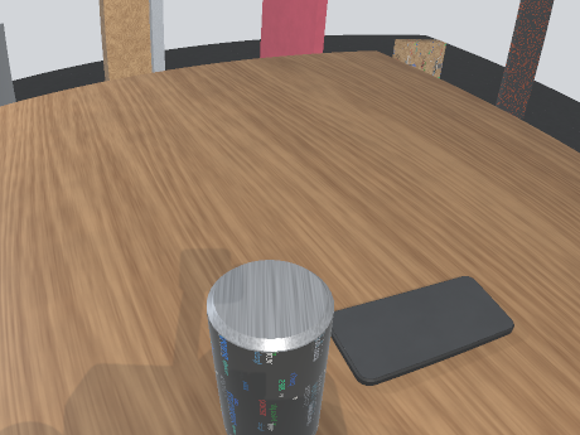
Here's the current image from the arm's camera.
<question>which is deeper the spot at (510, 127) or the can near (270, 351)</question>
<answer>It's the spot at (510, 127).</answer>
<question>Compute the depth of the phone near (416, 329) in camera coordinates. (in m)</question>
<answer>The phone near (416, 329) sits about 0.368 m away.</answer>
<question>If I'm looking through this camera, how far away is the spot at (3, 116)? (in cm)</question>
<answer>It's 77.1 cm away.</answer>
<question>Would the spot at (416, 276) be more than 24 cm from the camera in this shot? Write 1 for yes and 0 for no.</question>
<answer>1</answer>
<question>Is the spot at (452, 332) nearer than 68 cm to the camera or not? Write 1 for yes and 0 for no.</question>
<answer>1</answer>
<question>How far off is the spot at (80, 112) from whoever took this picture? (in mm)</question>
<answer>About 767 mm.</answer>
